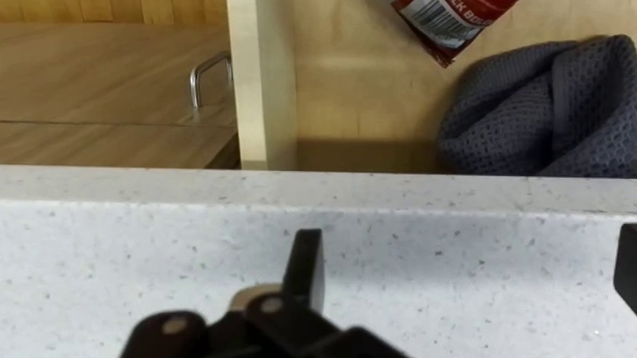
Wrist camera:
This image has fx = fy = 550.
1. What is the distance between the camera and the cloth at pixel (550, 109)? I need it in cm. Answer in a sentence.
It's roughly 29.5 centimeters from the lens.
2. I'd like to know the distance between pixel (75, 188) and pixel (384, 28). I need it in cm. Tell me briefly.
About 19.1 centimeters.
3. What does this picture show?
A dark gripper is over a speckled white countertop, with an open wooden drawer beyond it holding a dark grey cloth and a red packet, and a wooden surface with a metal handle to the left.
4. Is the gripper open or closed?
The gripper looks open, with its dark fingers spread apart at the bottom and right edge of the view.
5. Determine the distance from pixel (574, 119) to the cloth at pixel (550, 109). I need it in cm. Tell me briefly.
Looks like 1.4 centimeters.
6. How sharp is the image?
The image is a bit soft overall, and the gripper in the foreground is blurry.
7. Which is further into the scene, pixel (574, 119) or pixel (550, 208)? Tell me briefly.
Probably pixel (574, 119).
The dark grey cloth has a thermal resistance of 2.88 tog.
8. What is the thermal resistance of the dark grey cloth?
The dark grey cloth has a thermal resistance of 2.88 tog.
